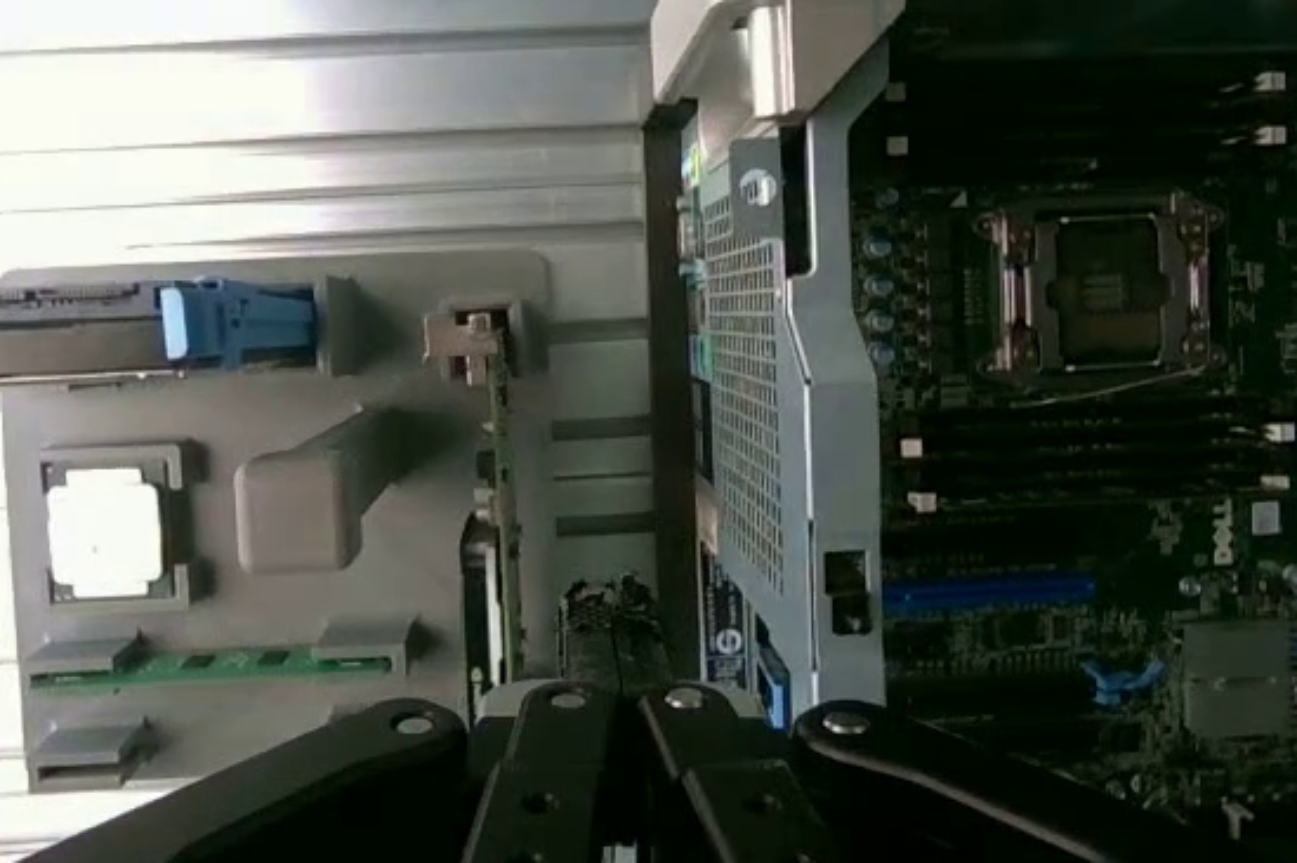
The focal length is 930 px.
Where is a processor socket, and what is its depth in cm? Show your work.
Location: (1100, 272)
Edge pixels: (998, 289), (1207, 281)
Span in the image = √((1207 - 998)² + (289 - 281)²) = 209 px
Actual span ≈ 8.5 cm
Distance from the camera = focal length × actual span / span in the image = 930 × 8.5 / 209 = 37.8 cm
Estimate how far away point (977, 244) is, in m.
0.363
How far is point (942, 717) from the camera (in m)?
0.370
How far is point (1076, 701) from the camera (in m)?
0.372
